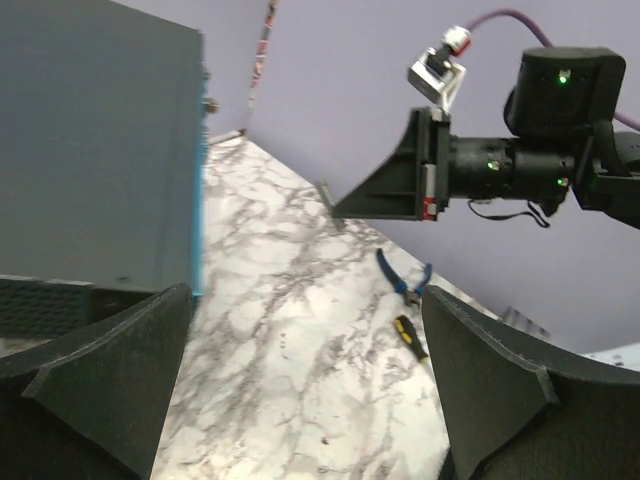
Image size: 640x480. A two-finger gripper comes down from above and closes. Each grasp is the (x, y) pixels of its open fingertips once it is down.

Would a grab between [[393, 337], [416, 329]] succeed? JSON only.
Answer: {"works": true}

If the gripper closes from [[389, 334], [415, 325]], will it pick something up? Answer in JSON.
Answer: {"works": true}

